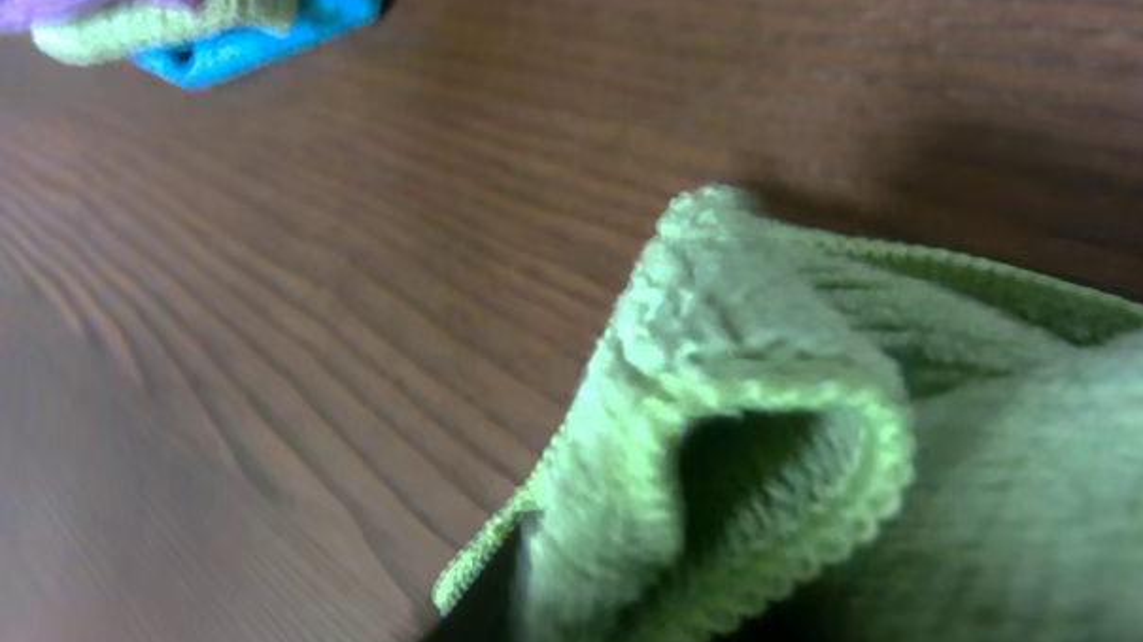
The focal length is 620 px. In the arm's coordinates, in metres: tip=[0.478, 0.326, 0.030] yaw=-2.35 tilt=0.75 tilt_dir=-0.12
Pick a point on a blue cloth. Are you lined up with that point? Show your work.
Blue cloth: pixel (199, 65)
Going straight down, the gripper lands at: (684, 525)
Offset right in the picture ≈ -0.180 m
Offset up in the picture ≈ 0.148 m
Picture right, in the arm's axes = (cos(yaw), sin(yaw)) = (cos(-2.35), sin(-2.35)) = (-0.703, -0.711)
Picture up, in the arm's axes = (-sin(yaw), cos(yaw)) = (0.711, -0.703)
Move = offset right × picture right + offset up × picture up = -0.180 × (-0.703, -0.711) + 0.148 × (0.711, -0.703) = (0.232, 0.024) m
Target = tip + move = (0.478, 0.326) + (0.232, 0.024) = (0.710, 0.350) m
Length of the move = √(0.232² + 0.024²) = 0.233 m
Lined up (within 0.02 m)? 0.233 ≥ 0.02, so no
